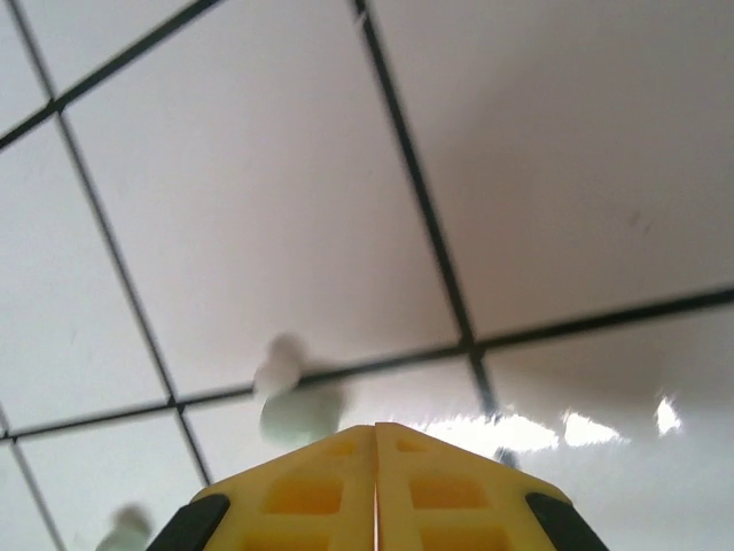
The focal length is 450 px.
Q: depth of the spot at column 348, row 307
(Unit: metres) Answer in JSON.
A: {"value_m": 0.116}
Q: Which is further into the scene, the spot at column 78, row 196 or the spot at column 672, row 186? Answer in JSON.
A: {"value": "spot at column 78, row 196"}
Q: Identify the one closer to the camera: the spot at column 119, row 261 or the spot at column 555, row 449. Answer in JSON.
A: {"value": "spot at column 555, row 449"}
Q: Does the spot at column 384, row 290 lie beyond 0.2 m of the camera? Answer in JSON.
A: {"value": false}
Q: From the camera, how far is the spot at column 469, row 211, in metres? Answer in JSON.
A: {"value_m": 0.100}
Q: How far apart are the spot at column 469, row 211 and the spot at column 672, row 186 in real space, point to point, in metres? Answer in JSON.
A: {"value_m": 0.038}
